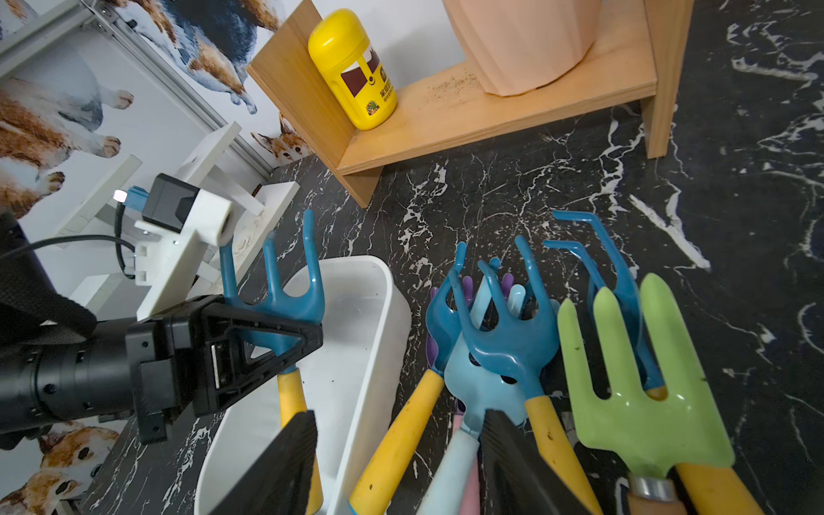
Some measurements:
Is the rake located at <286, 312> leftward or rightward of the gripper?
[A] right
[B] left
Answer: [B] left
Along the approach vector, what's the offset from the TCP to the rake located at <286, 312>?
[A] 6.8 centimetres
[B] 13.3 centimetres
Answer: [B] 13.3 centimetres
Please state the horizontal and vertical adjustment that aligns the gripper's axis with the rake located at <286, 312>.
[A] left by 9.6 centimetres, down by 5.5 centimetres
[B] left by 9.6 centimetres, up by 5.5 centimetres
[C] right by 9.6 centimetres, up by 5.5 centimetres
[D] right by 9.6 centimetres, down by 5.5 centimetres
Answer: [A] left by 9.6 centimetres, down by 5.5 centimetres
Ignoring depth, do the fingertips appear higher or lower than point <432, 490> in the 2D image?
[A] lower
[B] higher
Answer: [B] higher
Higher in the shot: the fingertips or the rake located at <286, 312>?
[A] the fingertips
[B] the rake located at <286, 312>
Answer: [B] the rake located at <286, 312>
